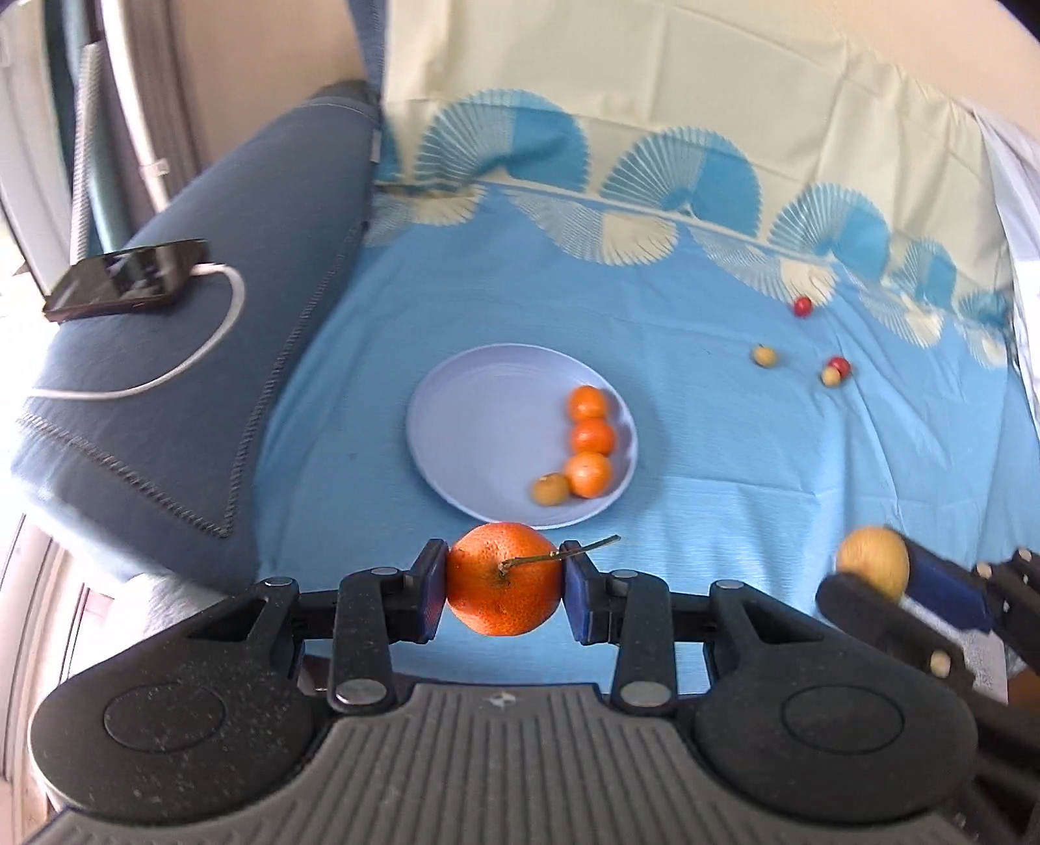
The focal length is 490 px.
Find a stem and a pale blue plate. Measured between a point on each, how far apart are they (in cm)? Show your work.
Stem: pixel (504, 567), depth ≈ 12.2 cm
Pale blue plate: pixel (489, 424), depth ≈ 42.5 cm
Gap in the image plane ≈ 4.7 cm
Depth gap = 42.5 - 12.2 = 30.3 cm
Total distance = √(gap in the image plane² + depth gap²) = √(4.7² + 30.3²) = 30.7 cm
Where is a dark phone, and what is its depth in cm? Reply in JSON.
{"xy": [146, 277], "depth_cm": 27.3}
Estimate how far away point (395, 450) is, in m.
0.405
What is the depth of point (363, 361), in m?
0.465
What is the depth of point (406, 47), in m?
0.507
